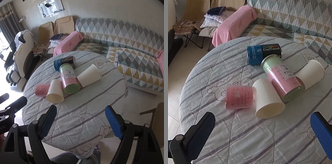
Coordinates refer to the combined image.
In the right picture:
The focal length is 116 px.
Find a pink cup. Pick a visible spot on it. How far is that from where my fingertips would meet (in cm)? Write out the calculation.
Where the fingertips would meet: pixel (261, 109), depth ~ 13.1 cm
Pink cup: pixel (239, 97), depth ~ 27.1 cm
Ahead = object depth - fingertip depth = 27.1 - 13.1 = 14.0 cm
Right of the fingertips ~ -5.3 cm
Down from the fingertips ~ 0.8 cm
Total distance = sqrt(ahead**2 + right**2 + down**2) = sqrt(14.0**2 + (-5.3)**2 + 0.8**2) = 15.0 cm
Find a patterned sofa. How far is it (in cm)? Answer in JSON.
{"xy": [311, 18], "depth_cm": 108.7}
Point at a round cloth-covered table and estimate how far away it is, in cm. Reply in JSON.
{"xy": [245, 143], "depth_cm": 25.1}
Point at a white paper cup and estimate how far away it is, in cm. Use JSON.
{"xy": [268, 100], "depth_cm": 25.1}
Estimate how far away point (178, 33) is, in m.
1.29
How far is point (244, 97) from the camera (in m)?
0.27
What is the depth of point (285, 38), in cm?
113.3
